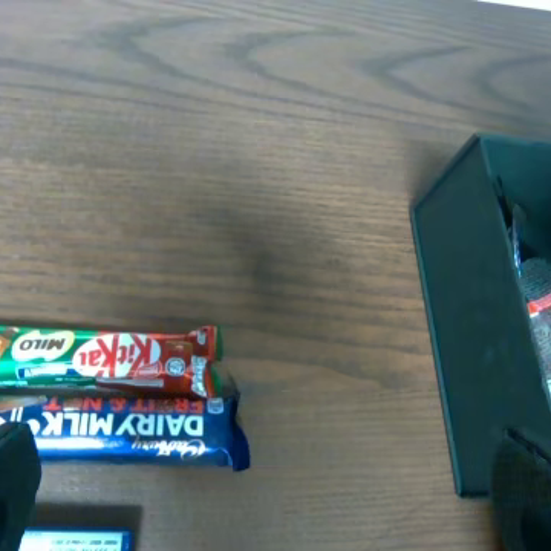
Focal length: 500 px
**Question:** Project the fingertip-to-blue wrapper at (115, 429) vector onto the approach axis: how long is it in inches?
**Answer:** 4.0

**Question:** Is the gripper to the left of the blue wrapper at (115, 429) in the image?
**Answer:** no

